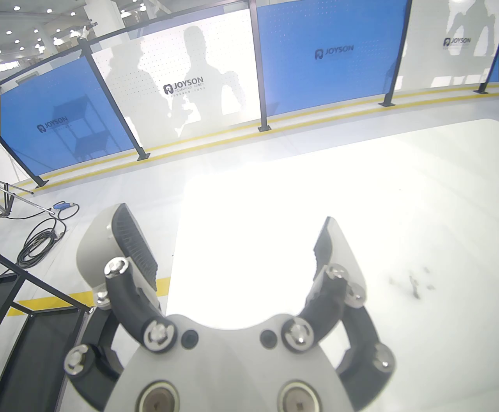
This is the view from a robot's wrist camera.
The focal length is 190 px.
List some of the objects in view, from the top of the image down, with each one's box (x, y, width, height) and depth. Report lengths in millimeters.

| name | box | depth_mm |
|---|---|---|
| blue partition panel | [257, 0, 149, 115] | 1684 |
| white partition panel | [93, 9, 167, 139] | 1746 |
| blue partition panel | [0, 58, 133, 117] | 1838 |

